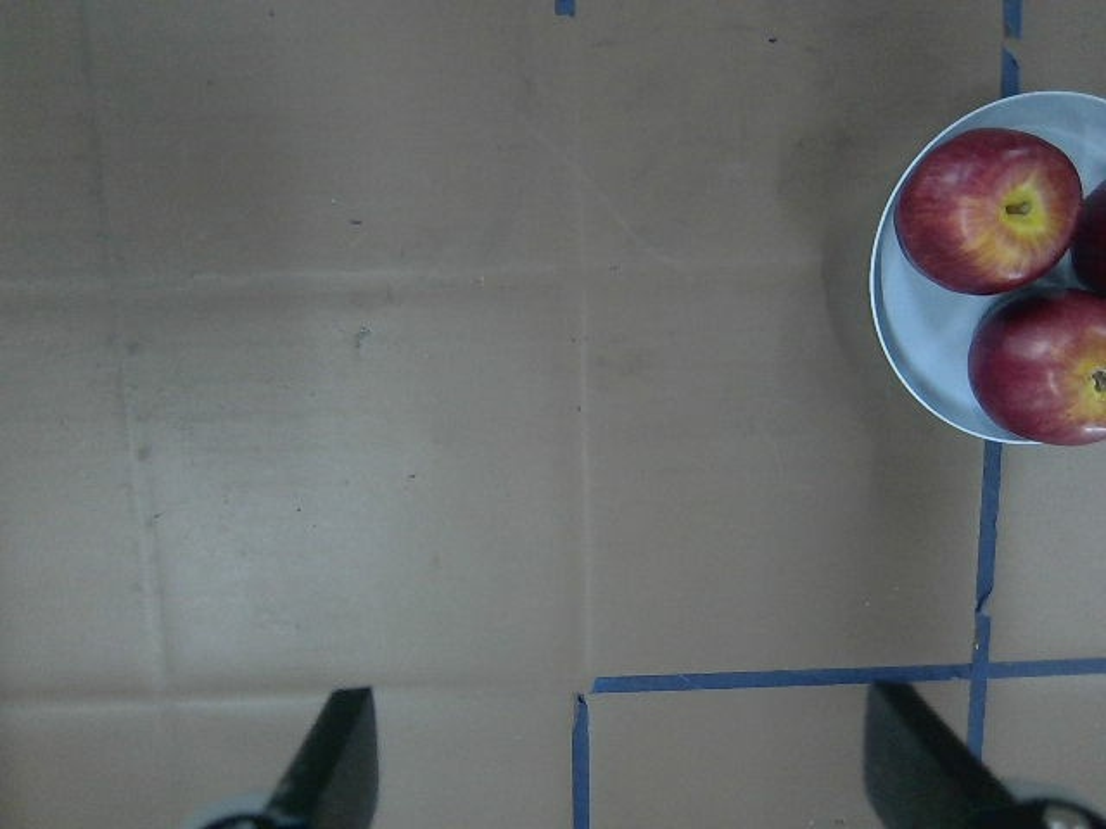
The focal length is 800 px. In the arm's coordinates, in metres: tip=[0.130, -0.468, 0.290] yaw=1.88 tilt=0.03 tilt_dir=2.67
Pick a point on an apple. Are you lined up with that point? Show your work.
Apple: pixel (989, 206)
Spot straight below the gripper: (570, 476)
Gap right in the picture ≈ 0.193 m
Gap up in the picture ≈ 0.135 m
Picture right, in the arm's axes = (cos(yaw), sin(yaw)) = (cos(1.88), sin(1.88)) = (-0.304, 0.953)
Picture up, in the arm's axes = (-sin(yaw), cos(yaw)) = (-0.953, -0.304)
Move = gap right × picture right + gap up × picture up = 0.193 × (-0.304, 0.953) + 0.135 × (-0.953, -0.304) = (-0.187, 0.143) m
Goal = tip + move = (0.130, -0.468) + (-0.187, 0.143) = (-0.057, -0.325) m
Length of the move = √((-0.187)² + 0.143²) = 0.235 m
Lined up (within 0.02 m)? 0.235 ≥ 0.02, so no
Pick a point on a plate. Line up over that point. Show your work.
Plate: pixel (923, 320)
Spot straight below the gripper: (570, 476)
Gap right in the picture ≈ 0.196 m
Gap up in the picture ≈ 0.084 m
Picture right, in the arm's axes = (cos(yaw), sin(yaw)) = (cos(1.88), sin(1.88)) = (-0.304, 0.953)
Picture up, in the arm's axes = (-sin(yaw), cos(yaw)) = (-0.953, -0.304)
Move = gap right × picture right + gap up × picture up = 0.196 × (-0.304, 0.953) + 0.084 × (-0.953, -0.304) = (-0.140, 0.161) m
Goal = tip + move = (0.130, -0.468) + (-0.140, 0.161) = (-0.010, -0.307) m
Length of the move = √((-0.140)² + 0.161²) = 0.213 m
Already lined up (within 0.02 m)? 0.213 ≥ 0.02, so no
